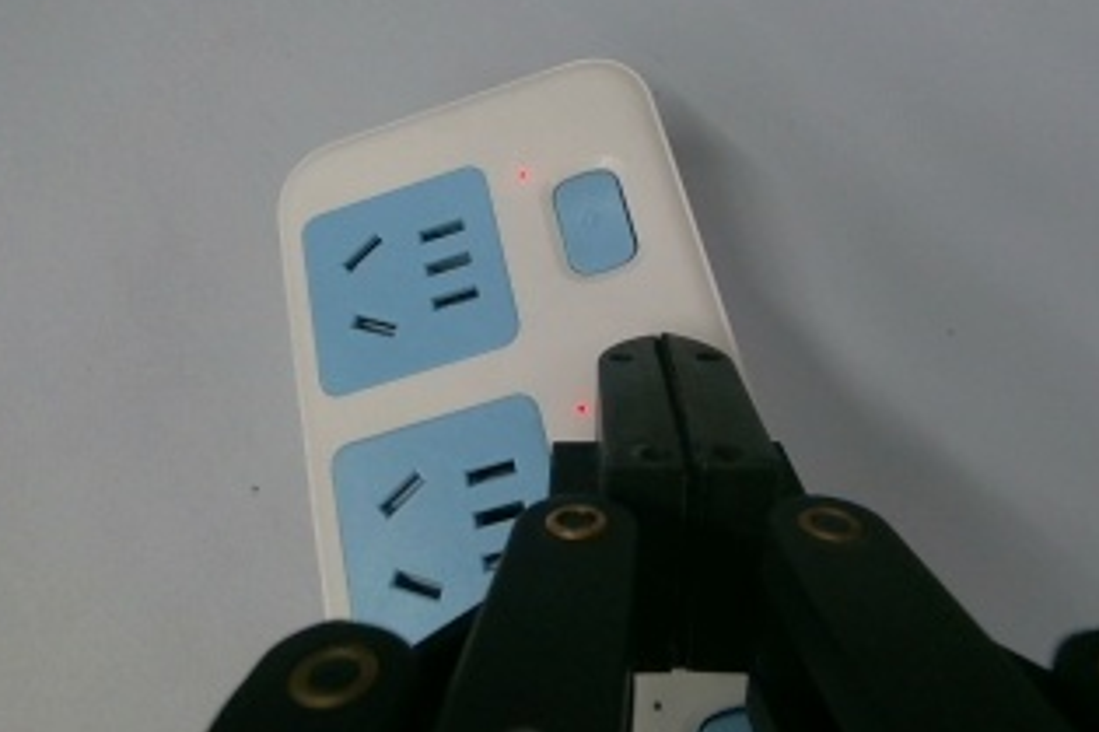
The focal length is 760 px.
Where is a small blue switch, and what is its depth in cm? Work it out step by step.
Pixel: (593, 215)
Edge pixels: (560, 231), (628, 214)
Size in the image = sqrt((628 - 560)^2 + (231 - 214)^2) = 70 px
Actual size ≈ 1.1 cm
Depth = focal length * actual size / size in the image = 760 * 1.1 / 70 = 11.9 cm
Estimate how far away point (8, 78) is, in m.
0.203
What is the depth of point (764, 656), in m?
0.070
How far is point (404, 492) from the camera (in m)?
0.115
